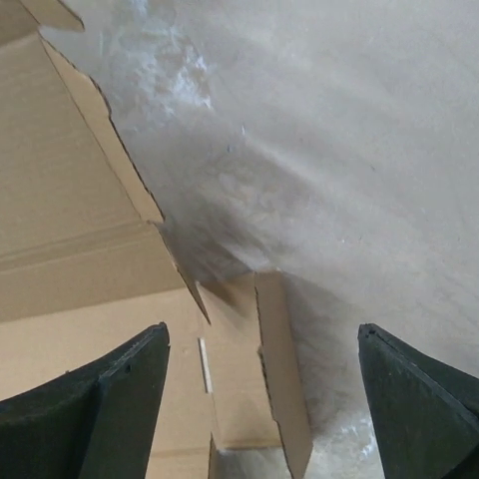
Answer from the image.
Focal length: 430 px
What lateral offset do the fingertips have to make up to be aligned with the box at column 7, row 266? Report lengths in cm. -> 14 centimeters to the left
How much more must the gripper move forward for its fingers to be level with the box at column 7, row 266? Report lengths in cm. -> 9 centimeters
